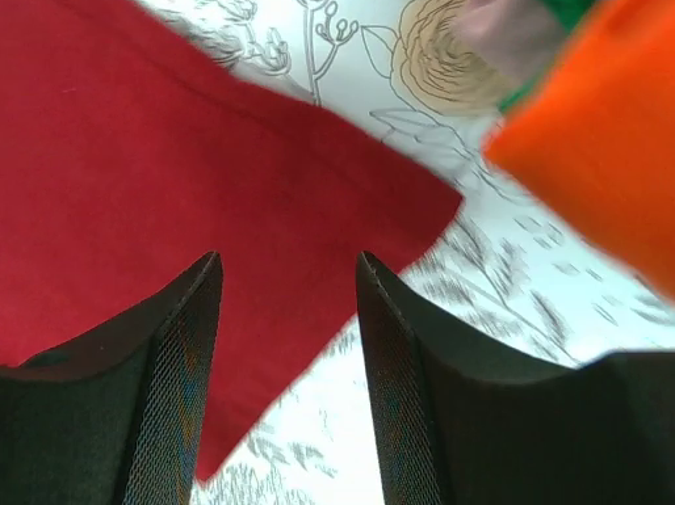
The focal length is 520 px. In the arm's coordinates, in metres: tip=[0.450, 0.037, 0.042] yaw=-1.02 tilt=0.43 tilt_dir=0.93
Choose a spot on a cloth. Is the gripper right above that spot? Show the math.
Cloth: pixel (38, 203)
Spot straight below the gripper: (302, 214)
Gap right in the image ≈ -0.101 m
Gap up in the image ≈ -0.005 m (as if seen from straight overhead; perspective puts the point's pixel above the landing spot)
Image right, in the arm's axes = (cos(yaw), sin(yaw)) = (cos(-1.02), sin(-1.02)) = (0.523, -0.852)
Image up, in the arm's axes = (-sin(yaw), cos(yaw)) = (0.852, 0.523)
Move = gap right × image right + gap up × image up = -0.101 × (0.523, -0.852) + (-0.005) × (0.852, 0.523) = (-0.057, 0.083) m
Goal = tip + move = (0.450, 0.037) + (-0.057, 0.083) = (0.393, 0.120) m
Distance to move = √((-0.057)² + 0.083²) = 0.101 m
Lined up (within 0.02 m)? 0.101 ≥ 0.02, so no
